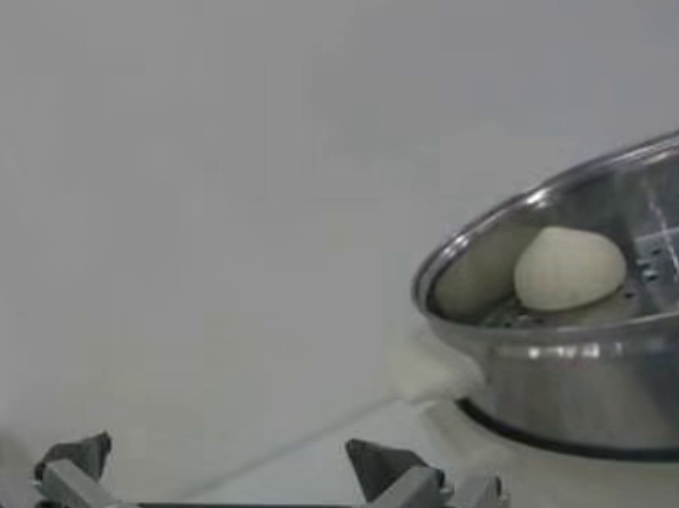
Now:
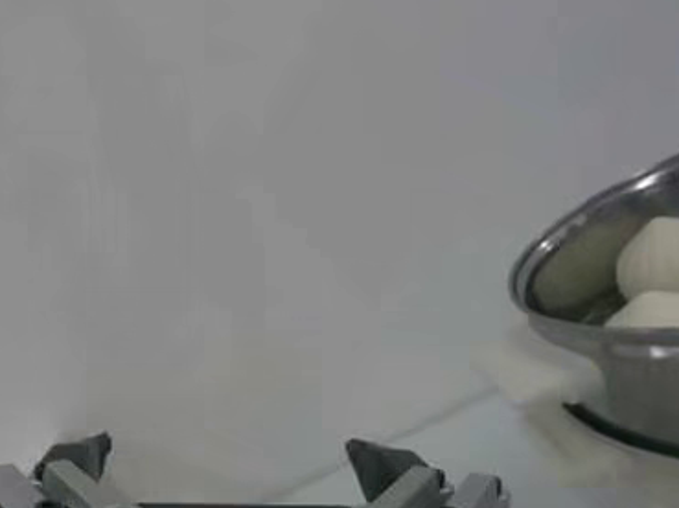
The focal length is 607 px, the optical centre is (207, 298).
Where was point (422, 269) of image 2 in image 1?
[348, 270]
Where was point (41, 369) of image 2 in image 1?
out of view
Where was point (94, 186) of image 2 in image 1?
[28, 179]
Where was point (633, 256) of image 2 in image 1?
[529, 263]
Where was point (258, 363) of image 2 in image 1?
[189, 358]
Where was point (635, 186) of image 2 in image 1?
[527, 200]
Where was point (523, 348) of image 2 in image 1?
[422, 348]
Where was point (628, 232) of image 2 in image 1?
[522, 242]
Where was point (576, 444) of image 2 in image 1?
[467, 438]
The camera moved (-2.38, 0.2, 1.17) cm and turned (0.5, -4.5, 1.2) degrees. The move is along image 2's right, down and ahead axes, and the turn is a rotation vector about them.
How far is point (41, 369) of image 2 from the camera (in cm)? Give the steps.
In image 1: out of view, so can't triangulate
Estimated depth ≈ 74.4 cm
